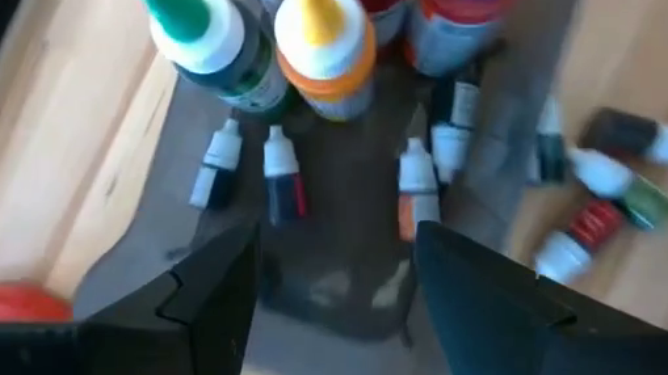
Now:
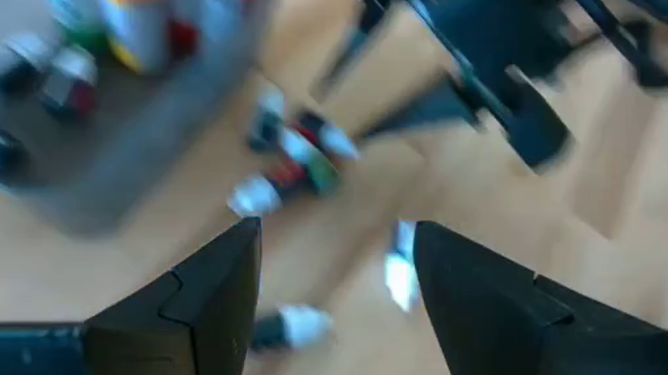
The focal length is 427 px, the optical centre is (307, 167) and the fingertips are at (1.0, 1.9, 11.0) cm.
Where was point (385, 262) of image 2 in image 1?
out of view
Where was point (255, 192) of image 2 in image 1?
[557, 257]
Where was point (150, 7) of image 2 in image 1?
[362, 90]
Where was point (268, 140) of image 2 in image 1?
[552, 176]
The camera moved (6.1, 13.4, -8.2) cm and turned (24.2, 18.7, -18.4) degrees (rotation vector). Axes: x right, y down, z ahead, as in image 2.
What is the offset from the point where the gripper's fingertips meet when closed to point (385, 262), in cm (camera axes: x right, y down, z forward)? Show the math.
In image 1: out of view, so can't triangulate
Estimated depth ≈ 26.2 cm
Right of the camera = (x - centre x) · depth / focal length = (385 - 307) · 26.2 / 427 = 4.8 cm
Down from the camera = (y - centre y) · depth / focal length = (262 - 167) · 26.2 / 427 = 5.8 cm
Offset = (right, down, depth) - fingertips = (4.8, 5.8, 26.2) - (1.0, 1.9, 11.0) = (3.8, 3.9, 15.2) cm
Between the fingers? no
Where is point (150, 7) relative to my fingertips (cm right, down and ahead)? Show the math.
In image 1: (362, 90)
Lens distortion: small
Without the rotation = (362, 90) rotated by (-24.2, -18.7, 18.4) degrees = (213, 271)
Shift in y = 271 - 7 = 264 px
Pixels from centre = 271 - 167 = 104 px
Depth = (focal length · move down - pixels from centre · move ahead) / shift = (427 · 13.4 - 104 · (-8.2)) / 264 = (5721.8 - (-852.8)) / 264 = 6574.6 / 264 = 24.9 cm
Right of the camera = (x - centre x) · depth / focal length = (150 - 307) · 24.9 / 427 = -9.2 cm
Down from the camera = (y - centre y) · depth / focal length = (7 - 167) · 24.9 / 427 = -9.3 cm
Offset = (right, down, depth) - fingertips = (-9.2, -9.3, 24.9) - (1.0, 1.9, 11.0) = (-10.2, -11.2, 13.9) cm
Between the fingers? no
